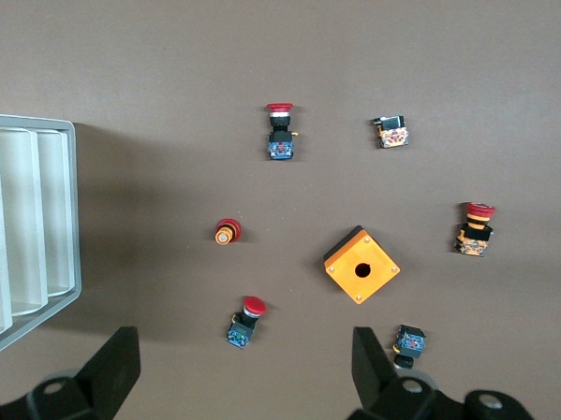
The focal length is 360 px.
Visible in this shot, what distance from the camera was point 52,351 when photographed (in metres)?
0.62

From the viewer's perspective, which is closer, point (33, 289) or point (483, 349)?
point (33, 289)

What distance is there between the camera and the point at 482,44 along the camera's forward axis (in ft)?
1.64

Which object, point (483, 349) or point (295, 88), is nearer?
point (295, 88)

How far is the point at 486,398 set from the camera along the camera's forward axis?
0.321 feet

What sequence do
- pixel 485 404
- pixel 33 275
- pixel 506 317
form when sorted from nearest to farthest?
pixel 485 404, pixel 33 275, pixel 506 317

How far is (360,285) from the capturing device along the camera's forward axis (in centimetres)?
50.7

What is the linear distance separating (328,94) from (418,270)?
300mm

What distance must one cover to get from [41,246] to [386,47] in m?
0.55

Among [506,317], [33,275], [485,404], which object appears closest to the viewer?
[485,404]

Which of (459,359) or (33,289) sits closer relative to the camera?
(33,289)

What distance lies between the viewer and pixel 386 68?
0.51 meters

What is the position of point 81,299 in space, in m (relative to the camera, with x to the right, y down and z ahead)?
(-0.334, 0.151, 0.599)

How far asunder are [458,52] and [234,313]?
1.675ft

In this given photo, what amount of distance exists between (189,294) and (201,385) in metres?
0.17

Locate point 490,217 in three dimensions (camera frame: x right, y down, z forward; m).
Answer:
(0.298, 0.011, 0.516)

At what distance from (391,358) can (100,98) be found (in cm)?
61.2

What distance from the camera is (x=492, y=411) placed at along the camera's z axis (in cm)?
9.3

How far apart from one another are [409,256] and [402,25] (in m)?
0.33

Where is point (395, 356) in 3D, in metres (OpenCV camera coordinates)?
(0.184, 0.236, 0.577)

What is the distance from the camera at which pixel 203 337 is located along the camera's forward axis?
60.1cm

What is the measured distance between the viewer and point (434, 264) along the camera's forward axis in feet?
1.84

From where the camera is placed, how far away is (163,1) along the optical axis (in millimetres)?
508
